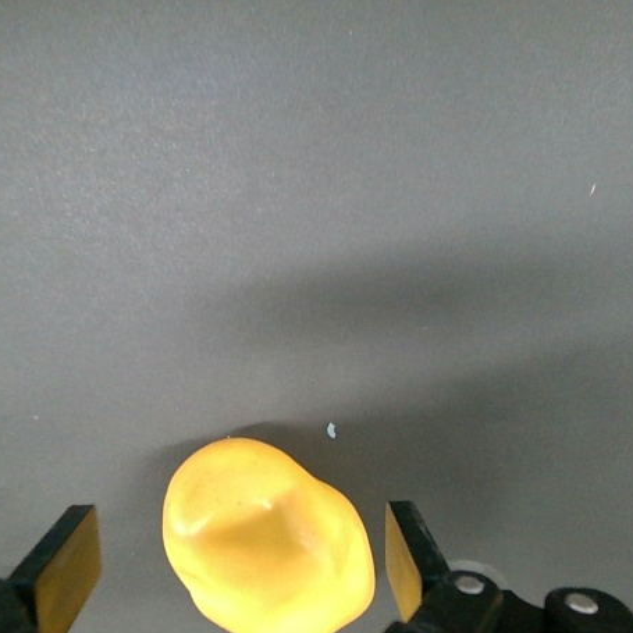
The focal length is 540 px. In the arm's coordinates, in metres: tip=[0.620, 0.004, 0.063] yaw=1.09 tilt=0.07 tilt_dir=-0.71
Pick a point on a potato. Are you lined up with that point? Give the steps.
Potato: pixel (267, 562)
Spot straight below the gripper: (250, 499)
Error right in the picture ≈ 0.006 m
Error up in the picture ≈ -0.022 m
Picture right, in the arm's axes = (cos(yaw), sin(yaw)) = (cos(1.09), sin(1.09)) = (0.462, 0.887)
Picture up, in the arm's axes = (-sin(yaw), cos(yaw)) = (-0.887, 0.462)
Move = error right * picture right + error up * picture up = 0.006 * (0.462, 0.887) + (-0.022) * (-0.887, 0.462) = (0.022, -0.005) m
New position = tip + move = (0.620, 0.004) + (0.022, -0.005) = (0.642, -0.001) m
Distance to move = sqrt(0.022^2 + (-0.005)^2) = 0.023 m
Lined up (within 0.02 m)? 0.023 >= 0.02, so no
